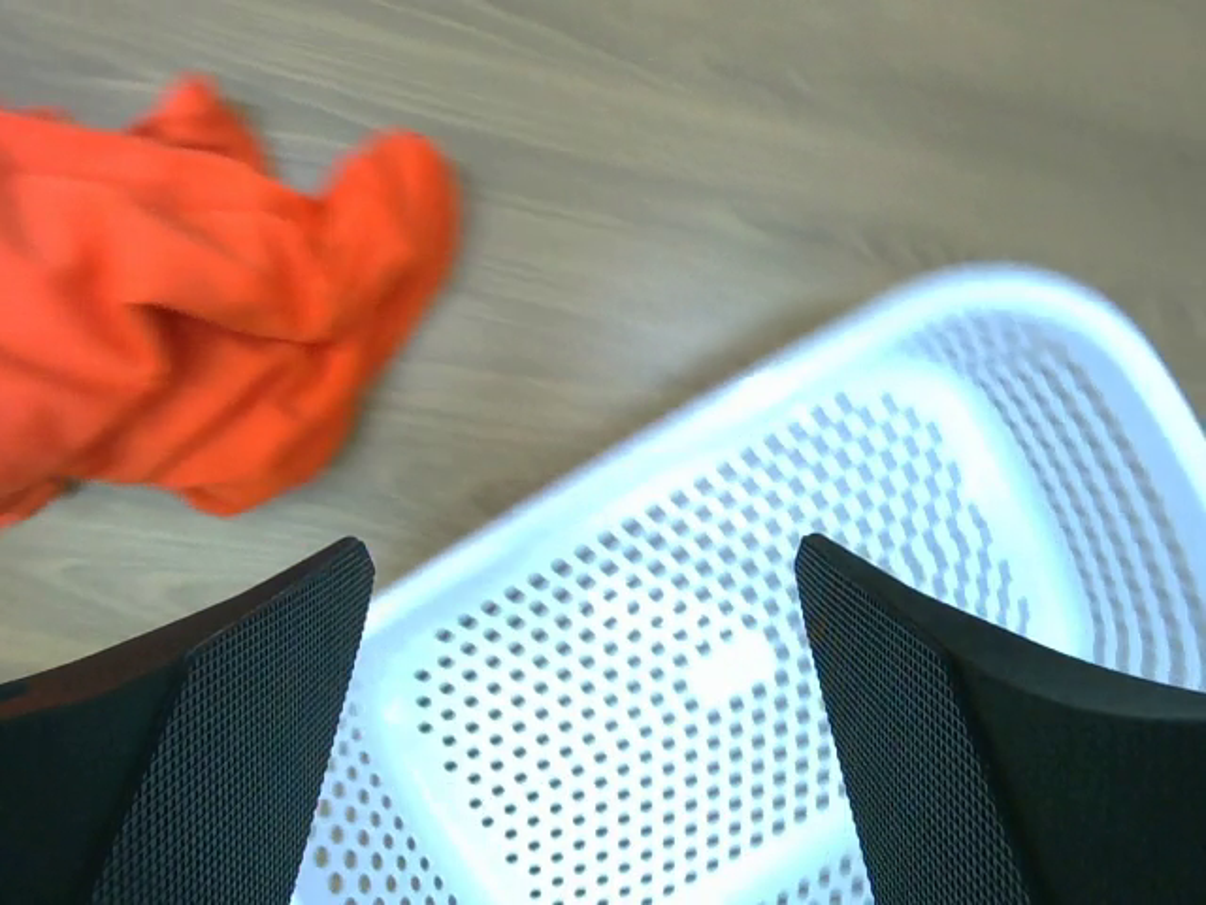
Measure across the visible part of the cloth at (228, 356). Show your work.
True span ≈ 15.4 cm
Edge pixels: (228, 106), (228, 513)
Span in pixels = 513 − 106 = 407 px
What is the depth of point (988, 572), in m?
0.340
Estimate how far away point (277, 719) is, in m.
0.109
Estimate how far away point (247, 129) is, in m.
0.291
